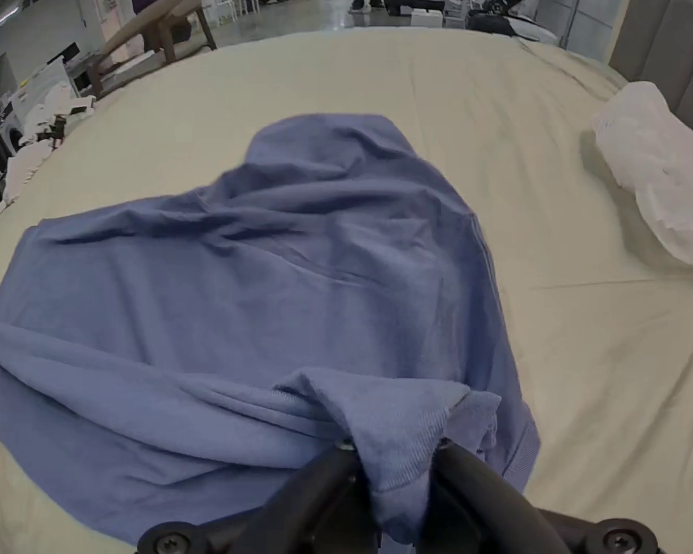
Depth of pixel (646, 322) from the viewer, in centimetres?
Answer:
14.1 centimetres
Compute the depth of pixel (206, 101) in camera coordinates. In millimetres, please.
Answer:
395 millimetres
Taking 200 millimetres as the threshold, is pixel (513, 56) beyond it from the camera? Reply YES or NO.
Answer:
YES
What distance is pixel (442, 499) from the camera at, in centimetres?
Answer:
6.2 centimetres
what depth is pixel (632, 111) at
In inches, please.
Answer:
7.5 inches
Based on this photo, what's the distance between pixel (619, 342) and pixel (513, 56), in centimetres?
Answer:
60.2 centimetres
